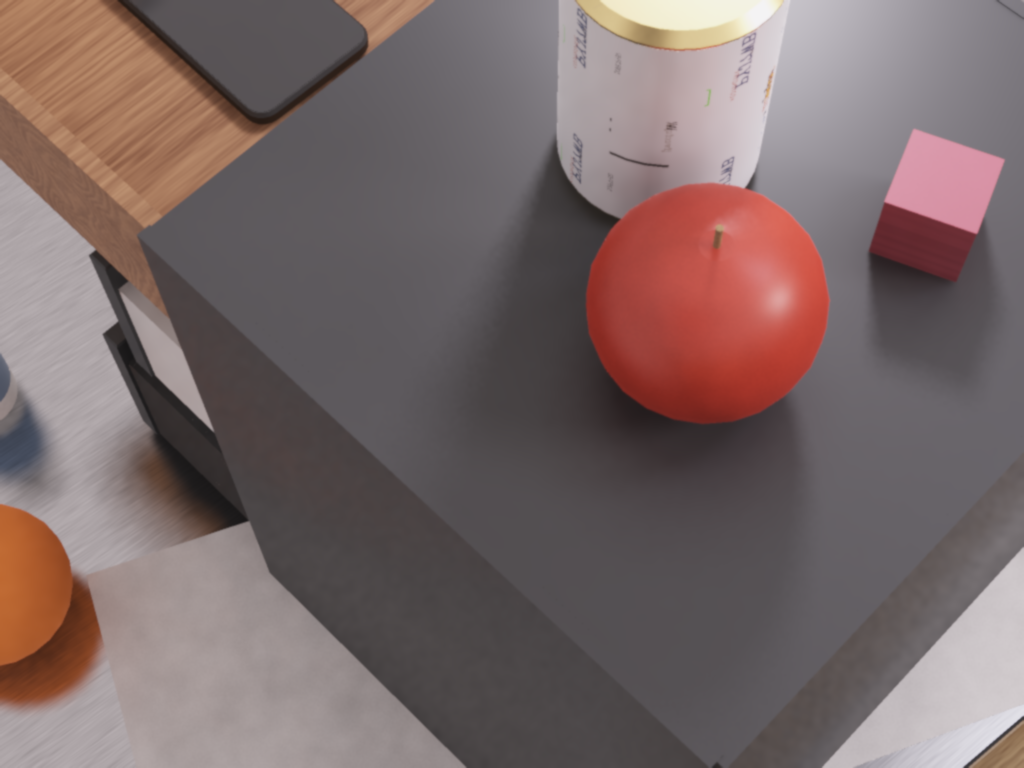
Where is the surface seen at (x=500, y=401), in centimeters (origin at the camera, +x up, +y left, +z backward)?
(-0.6, 0.4, -59.3)

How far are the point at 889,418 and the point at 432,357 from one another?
158mm

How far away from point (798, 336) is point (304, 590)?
0.41m

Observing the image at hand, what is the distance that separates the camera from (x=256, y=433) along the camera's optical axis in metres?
0.70

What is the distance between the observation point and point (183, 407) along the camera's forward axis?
87.6 centimetres

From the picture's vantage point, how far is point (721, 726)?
0.54 m

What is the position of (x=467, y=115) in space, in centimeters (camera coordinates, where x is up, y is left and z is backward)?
(10.0, 1.7, -64.6)

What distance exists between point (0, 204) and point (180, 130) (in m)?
0.31

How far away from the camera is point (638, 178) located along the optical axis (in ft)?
1.95

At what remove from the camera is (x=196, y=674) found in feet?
2.98

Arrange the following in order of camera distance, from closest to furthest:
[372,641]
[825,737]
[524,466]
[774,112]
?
[524,466]
[774,112]
[825,737]
[372,641]

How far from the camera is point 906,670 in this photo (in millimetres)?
876

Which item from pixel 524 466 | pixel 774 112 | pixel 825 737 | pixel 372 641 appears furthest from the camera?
pixel 372 641

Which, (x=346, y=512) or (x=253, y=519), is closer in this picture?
(x=346, y=512)

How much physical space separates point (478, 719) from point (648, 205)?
0.30 meters

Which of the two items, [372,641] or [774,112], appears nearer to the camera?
[774,112]

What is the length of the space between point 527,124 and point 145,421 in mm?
397

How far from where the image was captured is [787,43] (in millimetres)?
659

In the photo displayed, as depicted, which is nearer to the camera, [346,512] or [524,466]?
[524,466]

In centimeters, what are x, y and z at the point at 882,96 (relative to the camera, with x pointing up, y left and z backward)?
(10.8, -13.9, -64.8)

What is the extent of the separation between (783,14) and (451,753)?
1.552ft

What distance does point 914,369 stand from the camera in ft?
1.96

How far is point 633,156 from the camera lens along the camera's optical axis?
58.3cm
